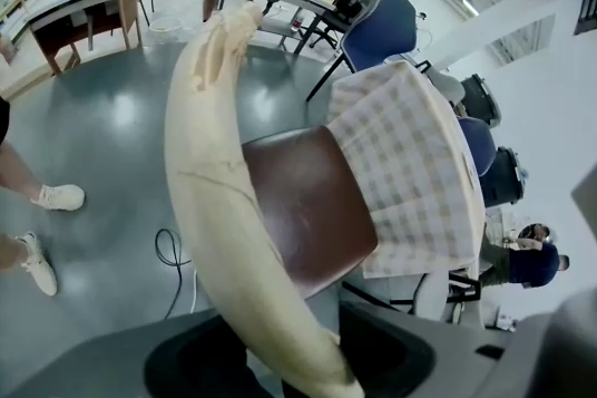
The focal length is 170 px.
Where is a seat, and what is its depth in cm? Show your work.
Location: (317, 222)
Opposite edges: (280, 133), (342, 275)
Span in the image = √((342 − 280)² + (275 − 133)²) = 155 px
Physical span ≈ 37.3 cm
Distance from the camera = focal length × physical span / span in the image = 170 × 37.3 / 155 = 40.9 cm
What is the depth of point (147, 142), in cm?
55.8
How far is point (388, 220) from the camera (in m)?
0.543
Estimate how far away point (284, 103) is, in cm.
88.6
